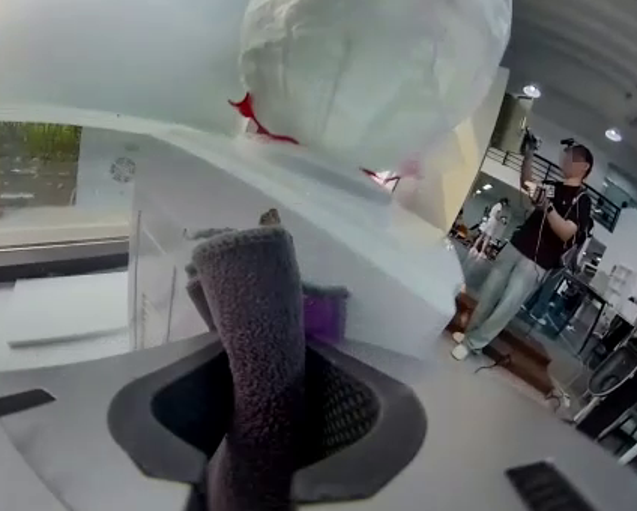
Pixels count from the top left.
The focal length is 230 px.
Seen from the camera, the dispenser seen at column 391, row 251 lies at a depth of 0.116m.
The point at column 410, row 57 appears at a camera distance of 0.111m.
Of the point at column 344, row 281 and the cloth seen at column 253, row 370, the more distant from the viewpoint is the point at column 344, row 281.
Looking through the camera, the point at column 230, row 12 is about 0.414m away.
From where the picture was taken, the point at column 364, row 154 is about 0.176m away.
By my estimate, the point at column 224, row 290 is 0.072m from the camera.
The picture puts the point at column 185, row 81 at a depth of 0.449m.
